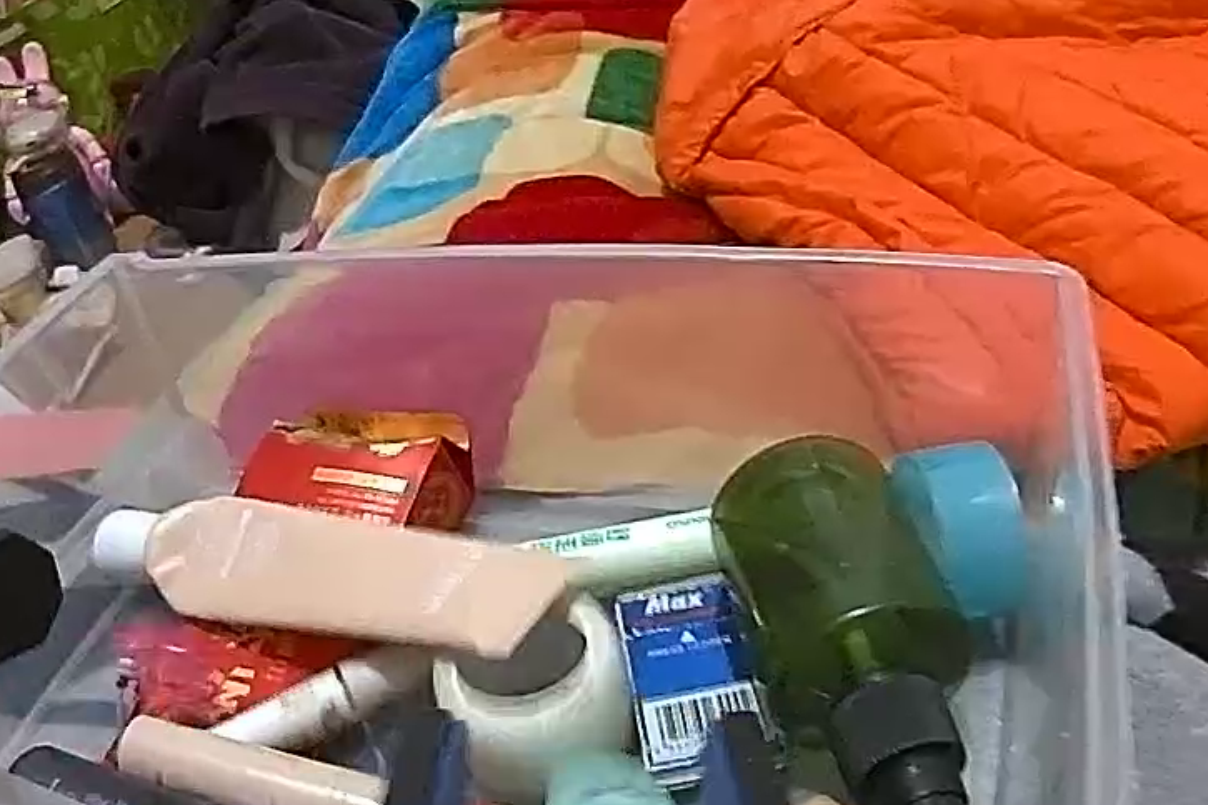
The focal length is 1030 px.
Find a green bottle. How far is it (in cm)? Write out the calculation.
Pixel: (857, 624)
Edge pixels: (780, 714), (963, 617)
Apparent span = √((963 - 780)² + (714 - 617)²) = 207 px
True span ≈ 3.8 cm
Distance from the camera = focal length × true span / apparent span = 1030 × 3.8 / 207 = 18.9 cm
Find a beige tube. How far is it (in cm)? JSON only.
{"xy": [255, 564], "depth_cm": 23.3}
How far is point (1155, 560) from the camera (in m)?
0.209
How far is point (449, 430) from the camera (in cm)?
26.2
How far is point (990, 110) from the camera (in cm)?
42.8
